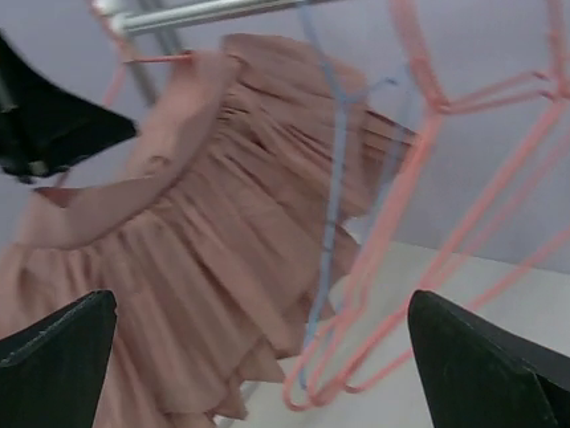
What depth would a depth sensor at the camera report for point (546, 337)? Use a full sentence.
=> The image puts point (546, 337) at a depth of 0.694 metres.
Please tell me whether point (229, 9) or point (403, 379) is farther from the camera. Use a full sentence.
=> In terms of distance to the camera, between point (229, 9) and point (403, 379) the larger belongs to point (403, 379).
What is the distance between point (229, 9) and point (357, 65), measured point to point? Use a full sentence.
=> The real-world distance between point (229, 9) and point (357, 65) is approximately 0.356 metres.
Which is farther out, point (357, 65) or point (178, 375)? Use a full sentence.
=> In this photo, of point (357, 65) and point (178, 375), the more distant one is point (357, 65).
Estimate how far point (357, 361) lies from point (403, 379) in the physical scene. Use a full sentence.
=> As the crow flies, point (403, 379) to point (357, 361) is 0.070 metres.
I'd like to know the distance between point (178, 375) and point (395, 104). Use a full sentence.
=> Point (395, 104) lies at a distance from point (178, 375) of about 0.500 metres.
is point (395, 104) further away than 1.4 metres from cam
True or false?
=> False.
